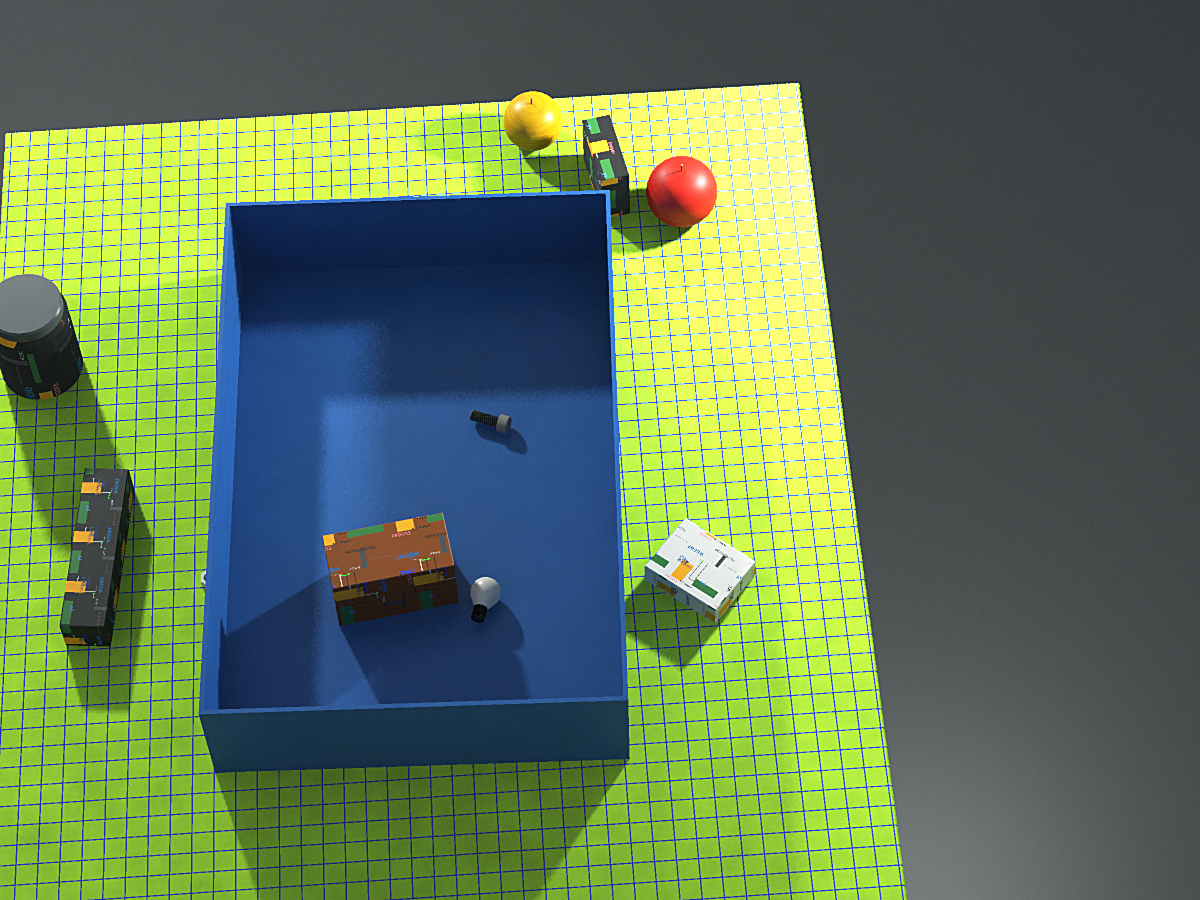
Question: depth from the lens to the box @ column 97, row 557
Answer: 295 cm

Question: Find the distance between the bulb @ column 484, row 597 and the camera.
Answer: 293 cm

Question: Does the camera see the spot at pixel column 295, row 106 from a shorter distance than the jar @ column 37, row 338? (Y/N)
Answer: N

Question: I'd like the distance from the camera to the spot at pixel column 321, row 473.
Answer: 304 cm

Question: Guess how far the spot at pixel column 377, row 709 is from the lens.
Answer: 276 cm

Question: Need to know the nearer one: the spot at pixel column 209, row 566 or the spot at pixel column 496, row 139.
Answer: The spot at pixel column 209, row 566

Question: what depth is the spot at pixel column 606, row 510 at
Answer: 301 cm

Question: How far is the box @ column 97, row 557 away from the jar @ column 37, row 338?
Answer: 24 cm

